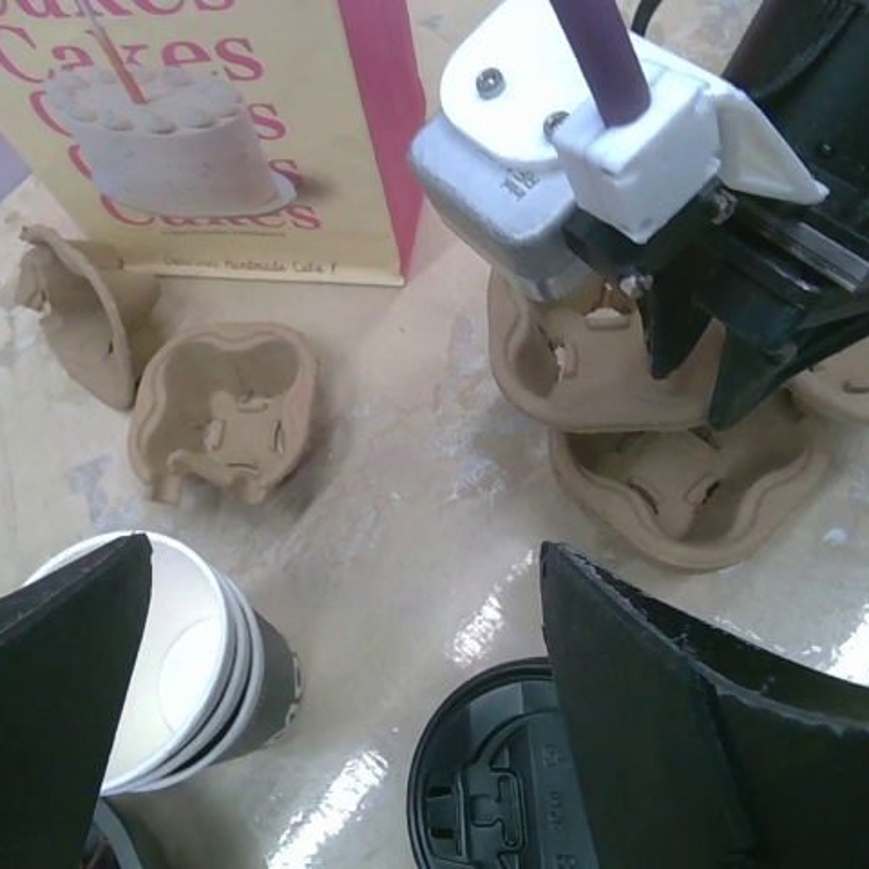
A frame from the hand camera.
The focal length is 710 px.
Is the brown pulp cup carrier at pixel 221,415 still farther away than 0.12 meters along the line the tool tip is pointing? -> yes
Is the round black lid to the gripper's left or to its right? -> Right, no doubt.
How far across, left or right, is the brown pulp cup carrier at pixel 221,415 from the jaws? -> 0.088 meters left, roughly.
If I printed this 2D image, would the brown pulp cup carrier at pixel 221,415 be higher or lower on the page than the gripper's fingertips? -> The brown pulp cup carrier at pixel 221,415 is higher in the 2D image.
